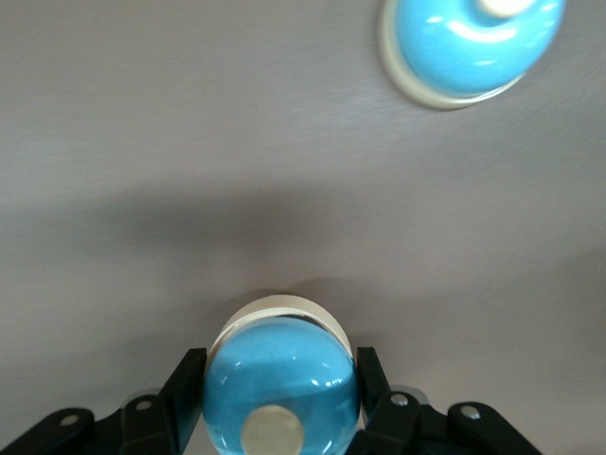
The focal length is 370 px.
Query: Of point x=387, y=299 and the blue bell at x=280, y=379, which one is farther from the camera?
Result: It would be point x=387, y=299.
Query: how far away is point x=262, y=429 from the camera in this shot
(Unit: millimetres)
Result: Depth: 111 millimetres.
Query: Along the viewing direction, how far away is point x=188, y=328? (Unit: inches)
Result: 7.0 inches from the camera.
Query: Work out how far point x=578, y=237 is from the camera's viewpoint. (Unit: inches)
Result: Roughly 6.8 inches.
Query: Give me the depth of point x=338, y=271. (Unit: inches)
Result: Approximately 6.8 inches.
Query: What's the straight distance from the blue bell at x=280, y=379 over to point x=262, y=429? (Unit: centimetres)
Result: Best guess: 1.5 centimetres.
